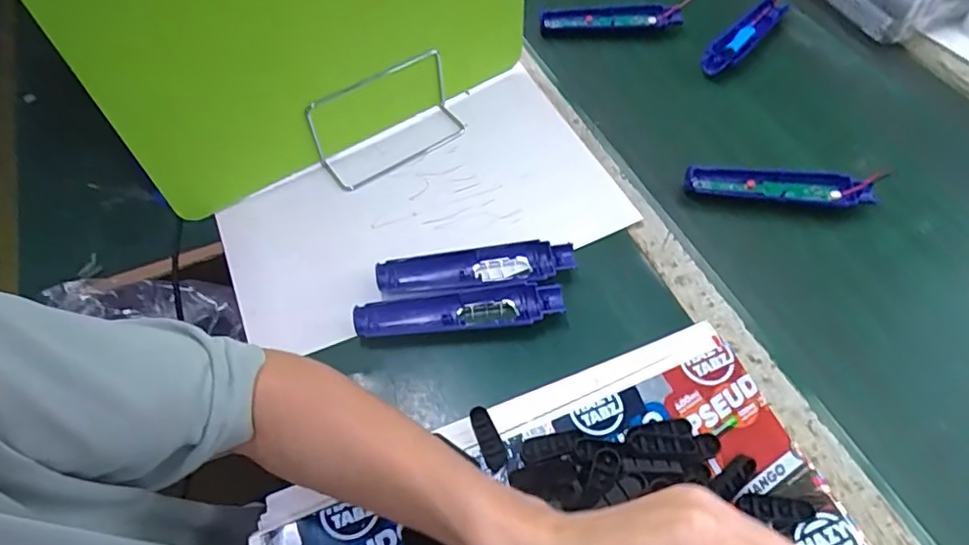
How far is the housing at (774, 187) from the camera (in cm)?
56.8
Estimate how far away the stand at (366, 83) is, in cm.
58.4
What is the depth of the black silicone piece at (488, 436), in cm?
43.2
